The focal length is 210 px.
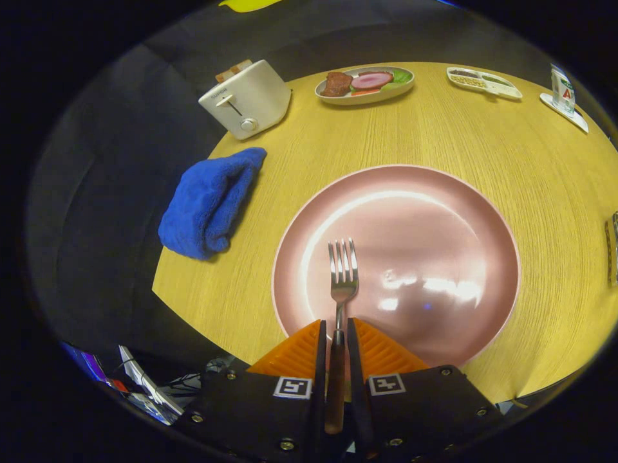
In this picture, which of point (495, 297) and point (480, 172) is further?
point (480, 172)

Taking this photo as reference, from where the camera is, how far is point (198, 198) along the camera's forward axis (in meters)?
0.227

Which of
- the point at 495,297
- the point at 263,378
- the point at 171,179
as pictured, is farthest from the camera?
the point at 171,179

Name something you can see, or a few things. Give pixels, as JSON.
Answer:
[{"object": "small divided tray", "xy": [485, 82]}, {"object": "carton", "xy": [562, 90]}]

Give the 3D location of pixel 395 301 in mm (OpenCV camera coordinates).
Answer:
(62, 59, 137)

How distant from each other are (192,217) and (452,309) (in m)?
0.270

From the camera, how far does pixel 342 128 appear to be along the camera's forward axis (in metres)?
0.262

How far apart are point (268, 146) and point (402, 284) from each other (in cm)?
30.9

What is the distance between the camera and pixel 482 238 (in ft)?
0.380

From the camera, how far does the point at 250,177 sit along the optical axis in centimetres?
25.7

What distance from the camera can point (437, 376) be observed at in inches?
2.05

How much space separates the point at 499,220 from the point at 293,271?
0.168 meters

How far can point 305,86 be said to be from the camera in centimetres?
43.0

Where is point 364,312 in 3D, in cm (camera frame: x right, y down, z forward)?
(4.0, 7.0, 14.4)

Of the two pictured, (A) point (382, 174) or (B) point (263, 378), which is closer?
(B) point (263, 378)

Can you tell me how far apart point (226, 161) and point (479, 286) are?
0.302m

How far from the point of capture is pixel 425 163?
180 mm

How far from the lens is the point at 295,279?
0.174 m
